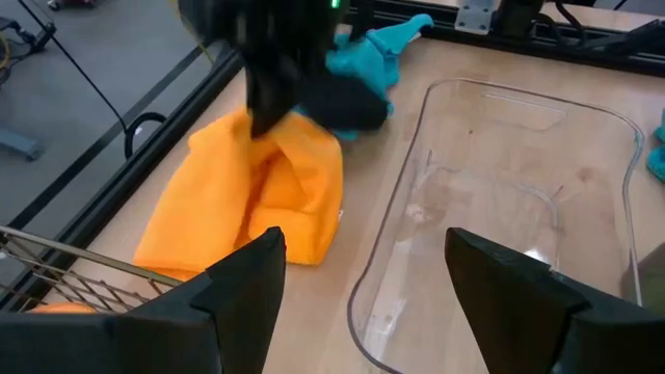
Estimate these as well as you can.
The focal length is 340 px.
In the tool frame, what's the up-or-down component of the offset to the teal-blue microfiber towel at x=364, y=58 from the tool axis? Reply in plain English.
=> Go 6.7 cm up.
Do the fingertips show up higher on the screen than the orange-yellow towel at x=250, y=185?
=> No.
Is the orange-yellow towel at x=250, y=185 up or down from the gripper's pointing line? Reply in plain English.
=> It's down.
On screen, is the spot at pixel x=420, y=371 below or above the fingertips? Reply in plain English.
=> The spot at pixel x=420, y=371 appears below the fingertips in the camera image.
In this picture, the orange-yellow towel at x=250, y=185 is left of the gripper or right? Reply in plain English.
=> Confirmed: left.
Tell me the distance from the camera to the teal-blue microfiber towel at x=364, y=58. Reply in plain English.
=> Maybe 40.5 cm.
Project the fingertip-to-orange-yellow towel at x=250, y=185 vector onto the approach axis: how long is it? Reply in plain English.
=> 21.8 cm or so.
